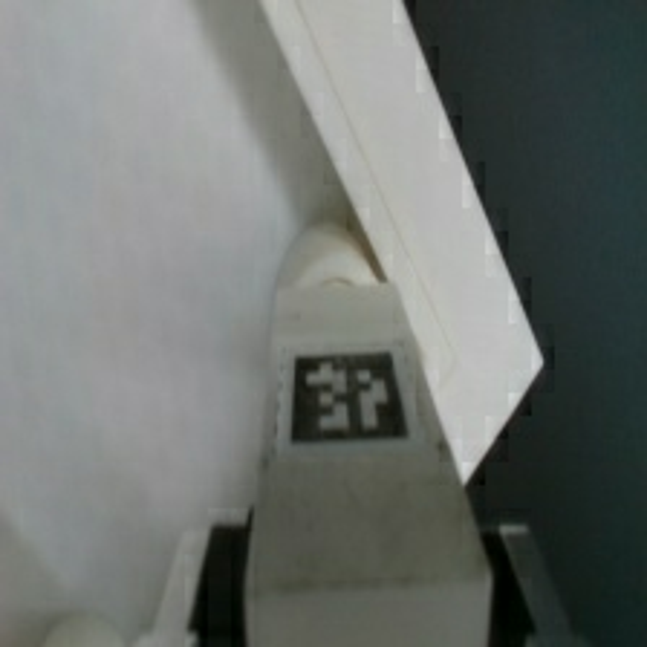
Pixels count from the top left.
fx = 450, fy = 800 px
- closer to camera: pixel 498,229 or pixel 229,111?
- Pixel 229,111
- Under 8 cm from the camera, pixel 541,457?
- Nope
- Between pixel 469,53 and pixel 561,506, which is nearer the lens?
- Pixel 469,53
- Please verify whether the lens is less than 10 cm from pixel 261,382.
- Nope
- For this image, determine the depth of pixel 264,53.
- About 13.7 cm
